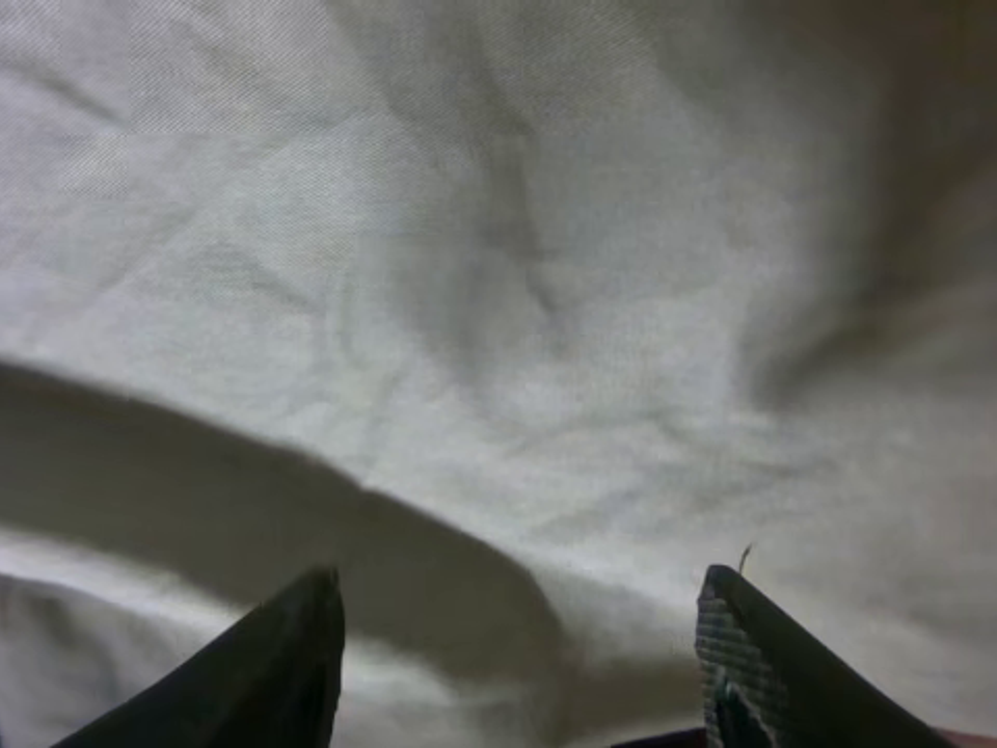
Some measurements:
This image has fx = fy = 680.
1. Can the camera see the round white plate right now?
No
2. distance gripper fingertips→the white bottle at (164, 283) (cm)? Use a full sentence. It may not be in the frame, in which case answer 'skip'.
skip
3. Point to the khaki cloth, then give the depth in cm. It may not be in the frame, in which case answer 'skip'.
(484, 271), 10.3 cm
